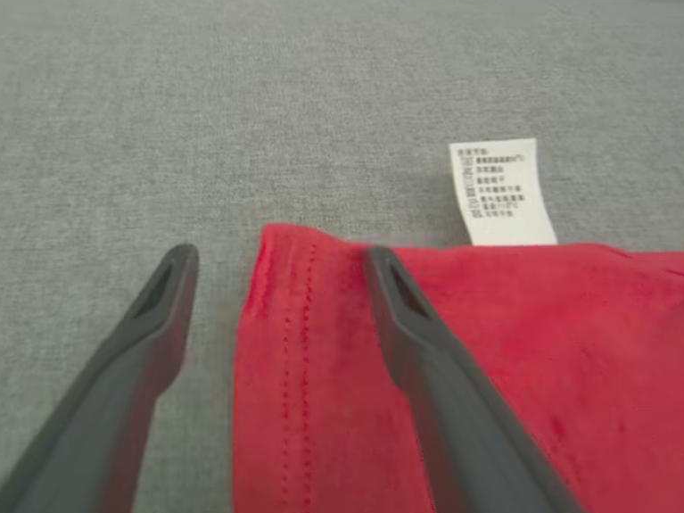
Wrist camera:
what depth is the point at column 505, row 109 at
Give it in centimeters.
17.0 centimeters.
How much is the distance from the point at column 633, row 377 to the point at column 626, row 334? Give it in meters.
0.012 meters.
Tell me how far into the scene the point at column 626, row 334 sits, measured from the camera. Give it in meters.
0.126 meters.
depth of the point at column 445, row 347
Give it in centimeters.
7.8 centimeters.
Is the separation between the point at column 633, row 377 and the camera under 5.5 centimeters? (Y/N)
N.
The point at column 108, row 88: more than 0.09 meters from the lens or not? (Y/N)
Y.
